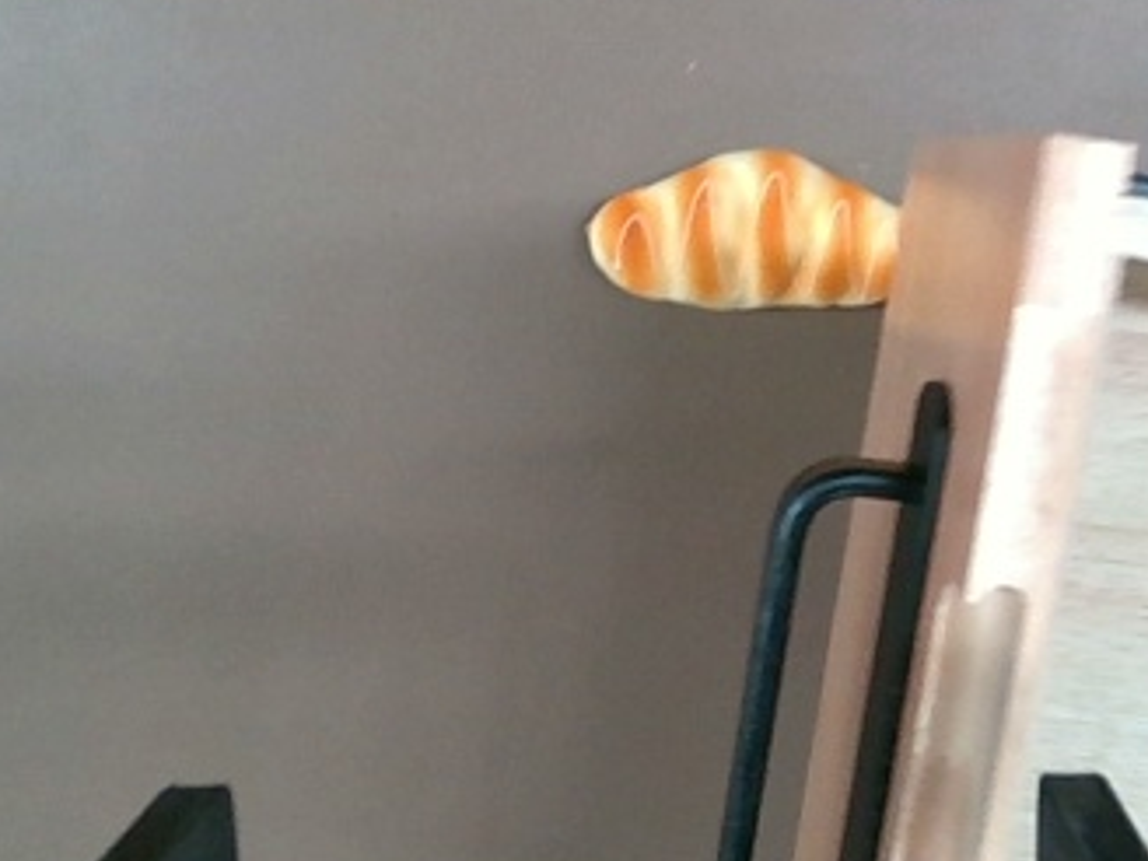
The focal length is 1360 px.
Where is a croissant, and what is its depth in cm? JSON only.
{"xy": [743, 229], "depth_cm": 52.7}
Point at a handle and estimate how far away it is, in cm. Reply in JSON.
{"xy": [750, 757], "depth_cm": 31.2}
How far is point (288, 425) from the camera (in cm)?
56.0
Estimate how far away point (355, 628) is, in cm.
56.9
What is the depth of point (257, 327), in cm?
55.5
